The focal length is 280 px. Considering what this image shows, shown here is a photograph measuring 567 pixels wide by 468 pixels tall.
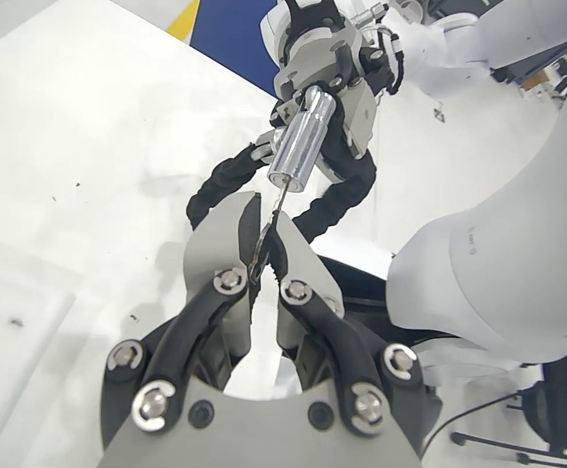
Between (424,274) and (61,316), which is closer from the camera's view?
(61,316)

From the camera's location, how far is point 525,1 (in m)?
0.33

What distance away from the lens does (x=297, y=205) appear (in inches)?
20.82

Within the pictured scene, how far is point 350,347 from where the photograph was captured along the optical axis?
75mm

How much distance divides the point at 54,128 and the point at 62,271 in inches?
8.40

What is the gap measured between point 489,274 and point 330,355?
346mm

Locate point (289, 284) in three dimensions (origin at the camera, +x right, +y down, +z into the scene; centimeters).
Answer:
(0.2, 1.6, 9.2)

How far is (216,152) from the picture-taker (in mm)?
482

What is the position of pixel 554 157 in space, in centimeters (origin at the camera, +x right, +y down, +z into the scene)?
(26.8, -7.5, 27.4)

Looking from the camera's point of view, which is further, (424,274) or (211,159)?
(211,159)

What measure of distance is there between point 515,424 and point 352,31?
2.24 metres

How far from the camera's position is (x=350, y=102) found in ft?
0.52

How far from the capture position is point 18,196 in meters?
0.32

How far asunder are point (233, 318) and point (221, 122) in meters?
0.50

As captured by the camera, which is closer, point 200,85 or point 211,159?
point 211,159

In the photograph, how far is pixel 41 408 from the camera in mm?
270

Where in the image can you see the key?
(261, 245)

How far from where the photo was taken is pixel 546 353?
33.4 cm
